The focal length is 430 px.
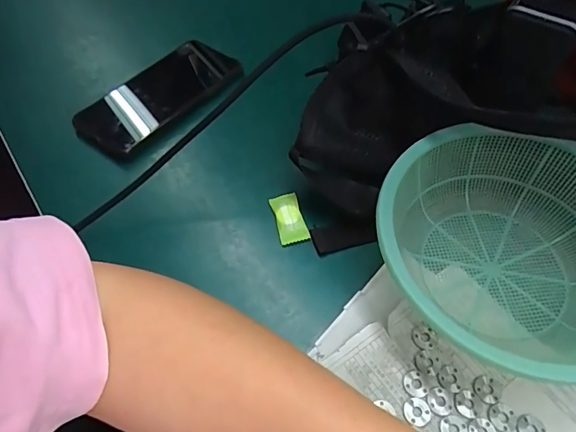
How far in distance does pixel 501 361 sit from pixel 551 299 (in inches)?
4.40

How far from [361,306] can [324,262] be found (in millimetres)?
47

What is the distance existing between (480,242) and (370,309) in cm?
11.0

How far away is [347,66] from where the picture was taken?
34.2 centimetres

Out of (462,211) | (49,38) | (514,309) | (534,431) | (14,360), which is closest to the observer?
(14,360)

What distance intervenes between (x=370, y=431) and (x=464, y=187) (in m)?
0.23

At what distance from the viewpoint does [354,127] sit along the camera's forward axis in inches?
13.58

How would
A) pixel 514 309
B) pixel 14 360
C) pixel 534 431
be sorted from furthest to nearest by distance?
pixel 514 309
pixel 534 431
pixel 14 360

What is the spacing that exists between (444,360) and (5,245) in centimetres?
27.3

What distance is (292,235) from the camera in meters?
0.35

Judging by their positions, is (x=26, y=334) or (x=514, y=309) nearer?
(x=26, y=334)

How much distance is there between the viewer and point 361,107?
0.34 m

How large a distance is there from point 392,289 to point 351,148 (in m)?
0.11

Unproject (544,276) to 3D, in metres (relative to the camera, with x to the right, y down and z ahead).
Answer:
(0.193, 0.046, 0.325)

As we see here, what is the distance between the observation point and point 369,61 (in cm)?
33.7

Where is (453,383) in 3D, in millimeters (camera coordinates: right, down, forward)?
(109, 110, 285)

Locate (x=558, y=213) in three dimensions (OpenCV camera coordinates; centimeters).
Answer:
(21.4, -0.2, 34.1)

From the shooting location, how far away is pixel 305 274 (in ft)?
1.09

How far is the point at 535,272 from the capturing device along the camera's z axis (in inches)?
12.92

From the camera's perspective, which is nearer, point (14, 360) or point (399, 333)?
point (14, 360)

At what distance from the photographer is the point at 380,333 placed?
303 millimetres

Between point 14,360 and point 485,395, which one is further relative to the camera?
point 485,395

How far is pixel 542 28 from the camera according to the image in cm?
30.2
